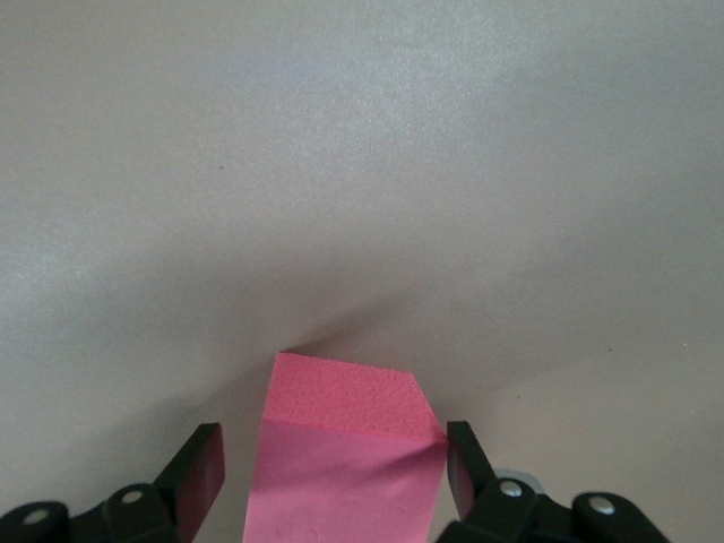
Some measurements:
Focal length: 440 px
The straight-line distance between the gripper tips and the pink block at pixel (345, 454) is 1.1 inches.
